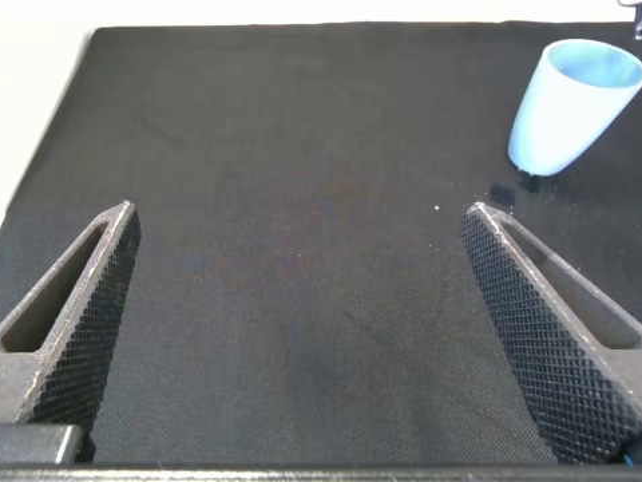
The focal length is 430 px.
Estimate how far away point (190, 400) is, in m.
0.288
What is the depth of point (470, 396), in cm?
28.5
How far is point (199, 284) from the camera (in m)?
0.347
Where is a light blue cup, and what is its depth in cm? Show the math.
Location: (573, 102)
Edge pixels: (533, 74), (601, 133)
Apparent size = √((601 - 533)² + (133 - 74)²) = 90 px
Physical size ≈ 7.5 cm
Depth = focal length · physical size / apparent size = 430 · 7.5 / 90 = 35.8 cm
